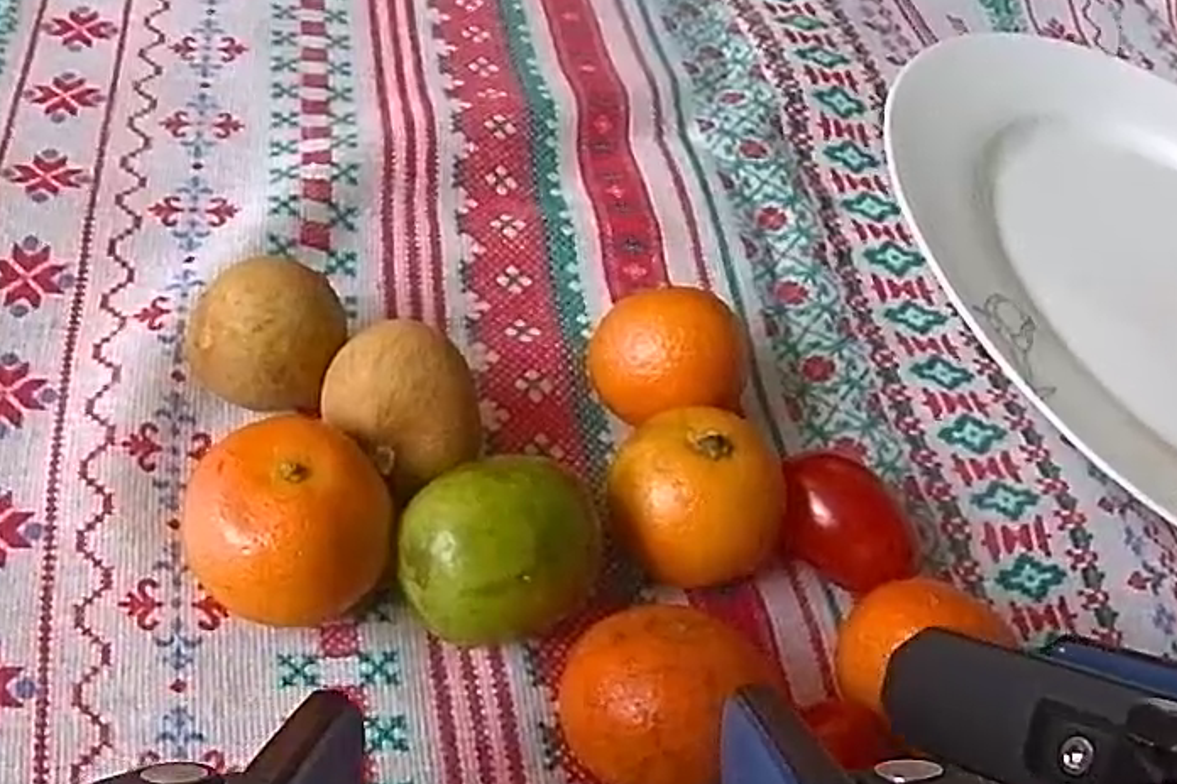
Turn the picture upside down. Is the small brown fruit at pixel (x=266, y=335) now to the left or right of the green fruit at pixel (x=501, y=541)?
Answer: right
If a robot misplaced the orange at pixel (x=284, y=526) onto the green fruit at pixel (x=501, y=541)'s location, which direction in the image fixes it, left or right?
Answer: left
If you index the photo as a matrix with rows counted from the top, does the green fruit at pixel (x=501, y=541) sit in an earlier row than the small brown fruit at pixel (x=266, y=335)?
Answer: no
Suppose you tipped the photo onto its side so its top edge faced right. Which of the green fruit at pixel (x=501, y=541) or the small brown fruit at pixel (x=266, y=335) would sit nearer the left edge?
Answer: the green fruit
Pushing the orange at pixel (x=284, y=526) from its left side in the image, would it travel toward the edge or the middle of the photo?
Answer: the middle
